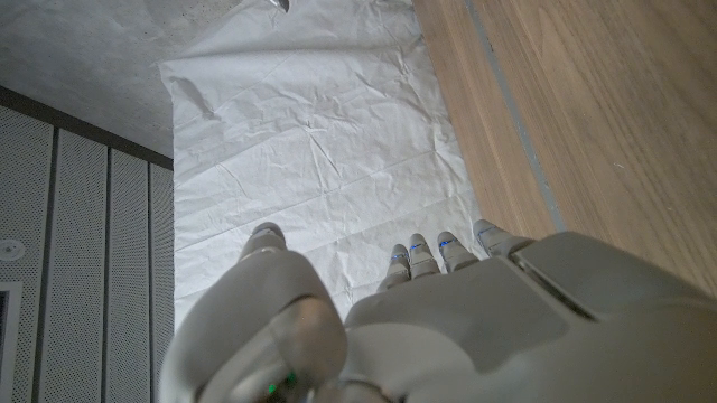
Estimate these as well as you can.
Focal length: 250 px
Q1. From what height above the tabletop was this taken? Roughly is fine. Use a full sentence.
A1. The camera is 0.16m above the tabletop.

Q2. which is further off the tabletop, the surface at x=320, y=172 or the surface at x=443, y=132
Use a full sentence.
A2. The one that's higher is the surface at x=320, y=172.

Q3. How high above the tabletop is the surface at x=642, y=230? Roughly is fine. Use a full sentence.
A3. Measured up from the tabletop, the surface at x=642, y=230 is at 0.00m.

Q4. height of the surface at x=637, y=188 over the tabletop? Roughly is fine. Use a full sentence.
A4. Measured up from the tabletop, the surface at x=637, y=188 is at 0.00m.

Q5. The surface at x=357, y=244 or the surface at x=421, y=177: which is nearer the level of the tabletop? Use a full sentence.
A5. Of the surface at x=357, y=244 and the surface at x=421, y=177, the surface at x=421, y=177 is lower.

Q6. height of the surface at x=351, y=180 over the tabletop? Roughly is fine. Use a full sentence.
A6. Measured up from the tabletop, the surface at x=351, y=180 is at 0.27m.

